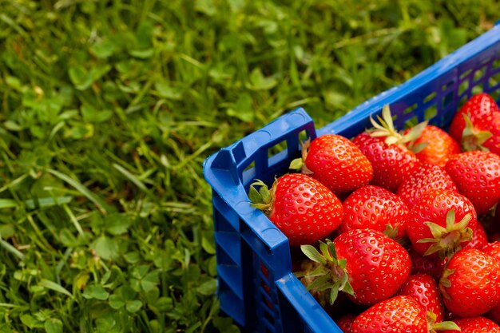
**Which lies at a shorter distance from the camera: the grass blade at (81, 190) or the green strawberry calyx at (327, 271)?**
the green strawberry calyx

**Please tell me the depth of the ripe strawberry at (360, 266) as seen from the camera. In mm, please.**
approximately 533 mm

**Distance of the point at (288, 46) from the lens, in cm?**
approximately 79.0 cm

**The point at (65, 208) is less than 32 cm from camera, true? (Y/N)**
N

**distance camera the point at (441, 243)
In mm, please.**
approximately 556 mm

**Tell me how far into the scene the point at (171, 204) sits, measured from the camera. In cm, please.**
approximately 68.9 cm

